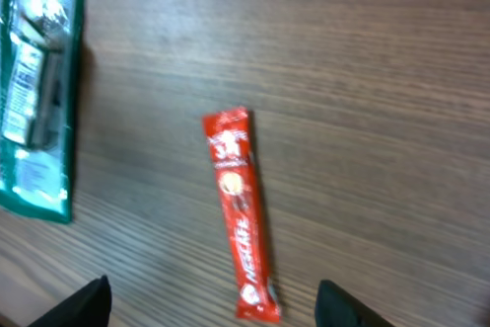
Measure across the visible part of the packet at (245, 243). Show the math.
Actual size: about 15.2 cm
Opposite edges: (225, 112), (258, 320)
Apparent size = sqrt((258 - 225)^2 + (320 - 112)^2) = 211 px
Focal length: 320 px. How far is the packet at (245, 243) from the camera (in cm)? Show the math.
Depth = focal length * actual size / apparent size = 320 * 15.2 / 211 = 23.1 cm
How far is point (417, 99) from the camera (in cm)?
17.6
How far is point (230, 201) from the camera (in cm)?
22.7
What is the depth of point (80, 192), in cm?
30.8
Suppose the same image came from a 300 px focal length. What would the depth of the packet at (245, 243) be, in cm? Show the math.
Depth = focal length * actual size / apparent size = 300 * 15.2 / 211 = 21.6 cm
